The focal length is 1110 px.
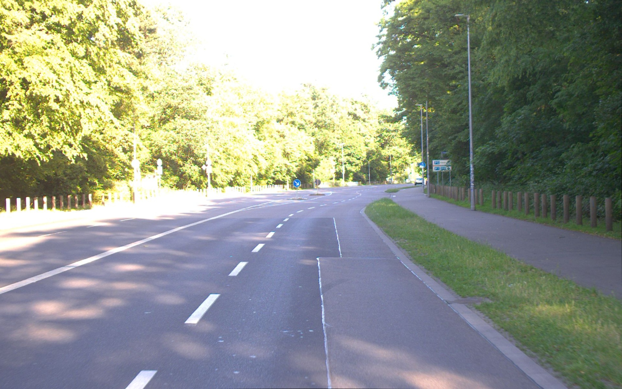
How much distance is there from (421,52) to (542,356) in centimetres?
5978

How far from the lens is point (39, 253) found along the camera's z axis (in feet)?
76.9

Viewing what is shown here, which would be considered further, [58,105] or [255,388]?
[58,105]

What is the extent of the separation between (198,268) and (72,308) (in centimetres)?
647

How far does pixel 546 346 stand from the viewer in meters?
10.3

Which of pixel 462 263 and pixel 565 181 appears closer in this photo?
pixel 462 263

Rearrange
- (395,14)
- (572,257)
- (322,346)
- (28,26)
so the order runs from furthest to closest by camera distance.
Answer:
(395,14) → (28,26) → (572,257) → (322,346)

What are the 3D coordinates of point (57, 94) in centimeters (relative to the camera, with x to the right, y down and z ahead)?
(-1072, -405, 4740)

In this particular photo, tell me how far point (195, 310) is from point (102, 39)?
42.0 meters

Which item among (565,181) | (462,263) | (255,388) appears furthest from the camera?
(565,181)

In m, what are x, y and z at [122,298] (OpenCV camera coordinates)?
(-2.45, 1.42, 14.64)

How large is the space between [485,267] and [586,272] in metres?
1.70

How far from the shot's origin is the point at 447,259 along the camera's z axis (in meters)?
20.9

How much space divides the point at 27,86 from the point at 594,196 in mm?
24912

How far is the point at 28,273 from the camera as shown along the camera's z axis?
18.3 metres

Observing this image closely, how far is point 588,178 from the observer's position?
1432 inches

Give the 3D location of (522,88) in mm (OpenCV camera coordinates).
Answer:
(9100, -4318, 47274)

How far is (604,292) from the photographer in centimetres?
1426

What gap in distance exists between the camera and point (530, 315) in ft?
41.4

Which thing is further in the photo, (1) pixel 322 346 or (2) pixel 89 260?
(2) pixel 89 260

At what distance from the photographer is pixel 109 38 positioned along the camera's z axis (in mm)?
48624

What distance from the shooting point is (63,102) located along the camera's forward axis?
47395 mm

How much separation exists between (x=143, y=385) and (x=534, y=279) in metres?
9.32
